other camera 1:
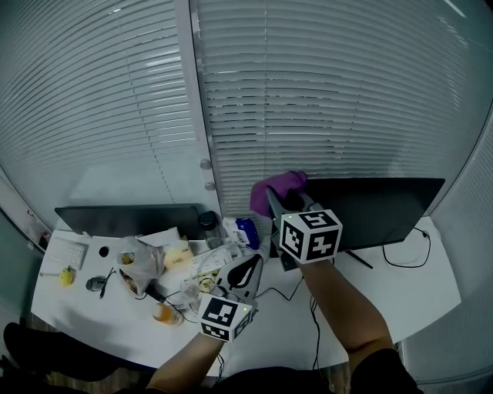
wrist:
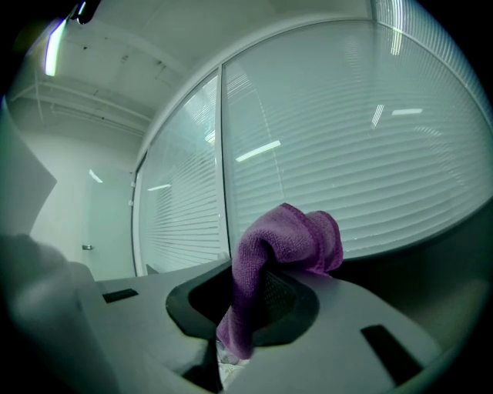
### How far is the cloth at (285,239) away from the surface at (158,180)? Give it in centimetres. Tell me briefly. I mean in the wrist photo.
Just about 94 centimetres.

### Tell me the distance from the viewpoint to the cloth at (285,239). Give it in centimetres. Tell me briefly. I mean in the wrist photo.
I'd estimate 7 centimetres.

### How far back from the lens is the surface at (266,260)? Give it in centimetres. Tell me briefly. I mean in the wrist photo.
8 centimetres or so.

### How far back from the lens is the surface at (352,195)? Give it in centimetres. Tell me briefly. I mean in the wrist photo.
Roughly 18 centimetres from the viewpoint.

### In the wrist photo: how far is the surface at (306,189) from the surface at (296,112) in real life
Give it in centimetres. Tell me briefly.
Roughly 21 centimetres.

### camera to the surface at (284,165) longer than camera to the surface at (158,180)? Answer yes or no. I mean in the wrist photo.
no

